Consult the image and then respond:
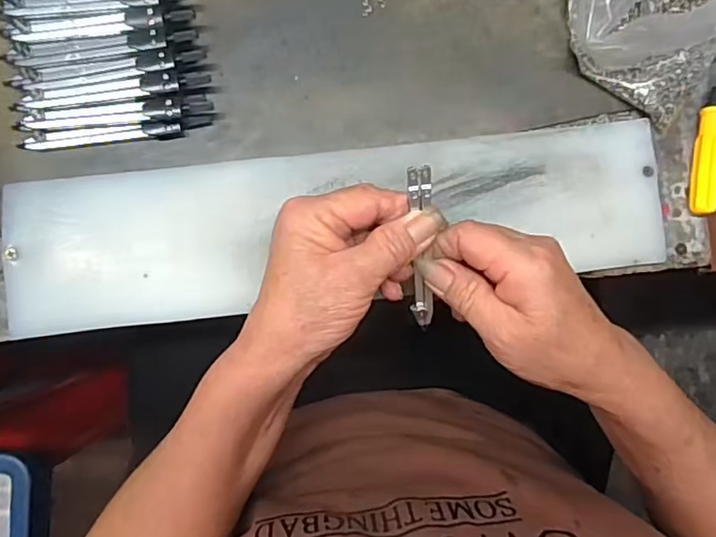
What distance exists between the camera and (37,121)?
1.103 ft

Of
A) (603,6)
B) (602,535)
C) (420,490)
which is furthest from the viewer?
(603,6)

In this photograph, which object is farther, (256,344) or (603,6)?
(603,6)

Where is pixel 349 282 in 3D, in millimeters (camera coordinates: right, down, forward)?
(-4, 6, 255)

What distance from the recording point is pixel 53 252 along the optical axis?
0.331m

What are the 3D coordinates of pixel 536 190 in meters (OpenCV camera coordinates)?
(0.113, -0.050, 0.360)

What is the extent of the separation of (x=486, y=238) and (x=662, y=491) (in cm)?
17.0

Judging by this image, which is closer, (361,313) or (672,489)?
(361,313)

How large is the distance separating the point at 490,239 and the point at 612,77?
176 mm

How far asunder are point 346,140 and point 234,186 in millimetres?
77

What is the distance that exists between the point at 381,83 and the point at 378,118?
0.023m

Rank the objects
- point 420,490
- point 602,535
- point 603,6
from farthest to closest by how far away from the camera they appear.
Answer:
point 603,6 → point 420,490 → point 602,535

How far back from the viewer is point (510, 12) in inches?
14.74

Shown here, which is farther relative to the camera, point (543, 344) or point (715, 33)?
point (715, 33)

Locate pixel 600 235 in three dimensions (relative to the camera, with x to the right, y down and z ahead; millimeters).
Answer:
(152, -21, 357)

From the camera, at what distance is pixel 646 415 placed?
0.901ft

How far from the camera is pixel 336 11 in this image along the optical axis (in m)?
0.367

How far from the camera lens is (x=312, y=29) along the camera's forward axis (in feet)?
1.200

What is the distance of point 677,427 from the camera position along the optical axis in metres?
0.279

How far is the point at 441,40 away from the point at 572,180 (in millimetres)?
124

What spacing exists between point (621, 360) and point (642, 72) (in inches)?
7.84

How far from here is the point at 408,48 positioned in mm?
369

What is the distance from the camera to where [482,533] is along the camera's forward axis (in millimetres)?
257
